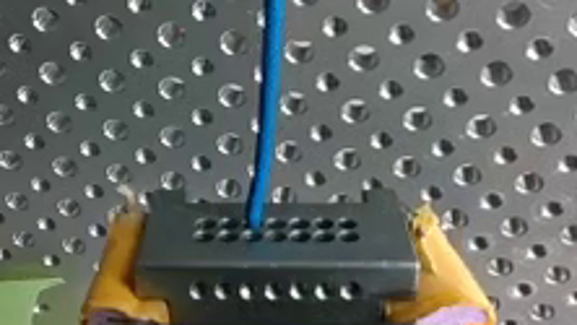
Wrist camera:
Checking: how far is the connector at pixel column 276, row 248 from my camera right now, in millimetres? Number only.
115
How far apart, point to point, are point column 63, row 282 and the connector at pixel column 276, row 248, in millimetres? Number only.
229
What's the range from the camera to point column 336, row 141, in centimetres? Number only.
26.2
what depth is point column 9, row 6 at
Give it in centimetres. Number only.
24.1
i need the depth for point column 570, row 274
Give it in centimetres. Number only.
28.8
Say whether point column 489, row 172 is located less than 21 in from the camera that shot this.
yes
